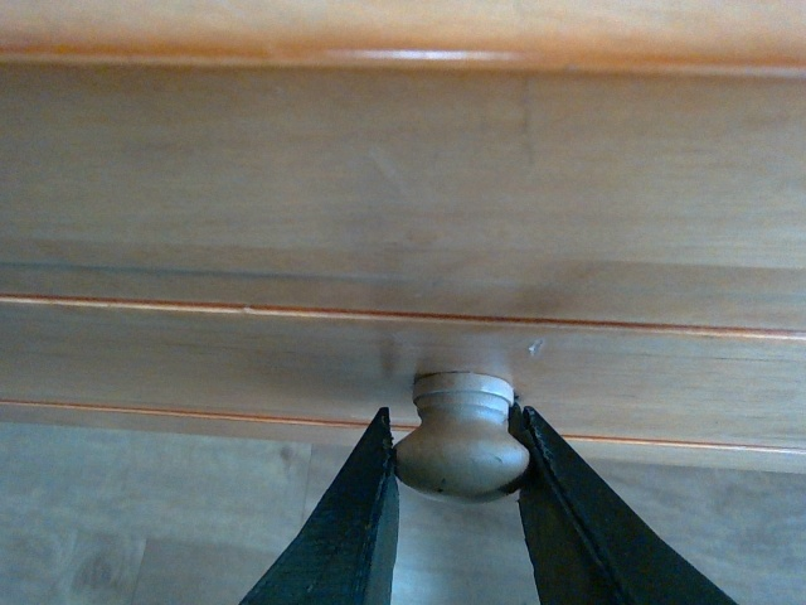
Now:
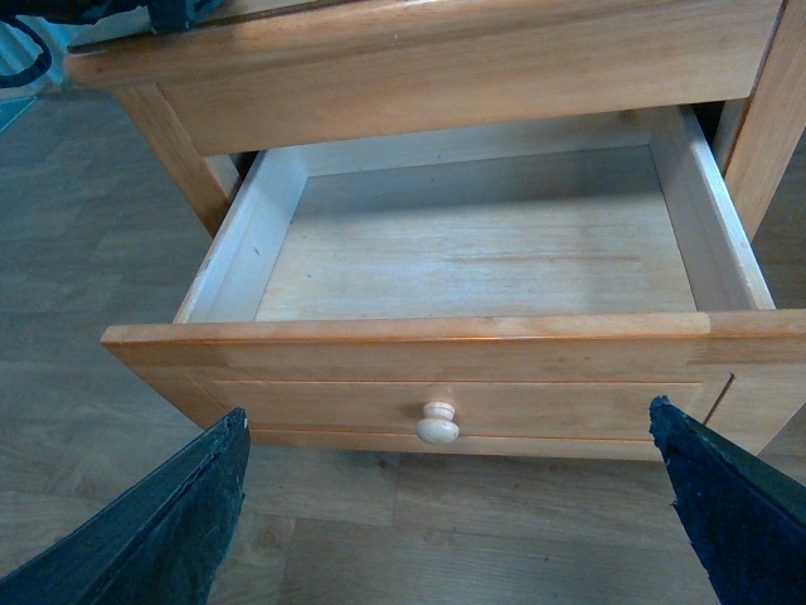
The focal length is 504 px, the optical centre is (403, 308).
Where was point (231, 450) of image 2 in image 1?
on the gripper
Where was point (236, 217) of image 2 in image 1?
out of view
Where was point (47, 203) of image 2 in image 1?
out of view
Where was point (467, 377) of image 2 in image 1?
out of view
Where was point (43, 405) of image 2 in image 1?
out of view
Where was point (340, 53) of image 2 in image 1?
out of view
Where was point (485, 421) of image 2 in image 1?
out of view
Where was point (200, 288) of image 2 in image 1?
out of view
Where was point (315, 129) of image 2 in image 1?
out of view
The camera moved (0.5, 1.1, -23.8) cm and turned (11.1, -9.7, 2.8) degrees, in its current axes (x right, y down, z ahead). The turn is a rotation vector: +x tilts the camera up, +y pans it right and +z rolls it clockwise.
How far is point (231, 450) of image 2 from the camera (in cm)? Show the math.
Same point in image 1: it moves with the camera, so can't triangulate
Depth ≈ 9.0 cm
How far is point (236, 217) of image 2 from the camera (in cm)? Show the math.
Same point in image 1: out of view, so can't triangulate
Depth ≈ 39.3 cm
